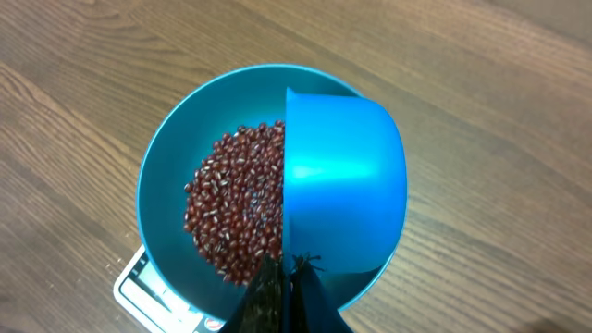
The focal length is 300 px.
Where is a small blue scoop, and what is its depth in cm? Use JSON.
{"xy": [344, 156], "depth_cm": 10.7}
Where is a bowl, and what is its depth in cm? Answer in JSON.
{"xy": [241, 98], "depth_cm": 22.7}
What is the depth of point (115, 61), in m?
0.33
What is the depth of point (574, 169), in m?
0.29
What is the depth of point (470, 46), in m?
0.33
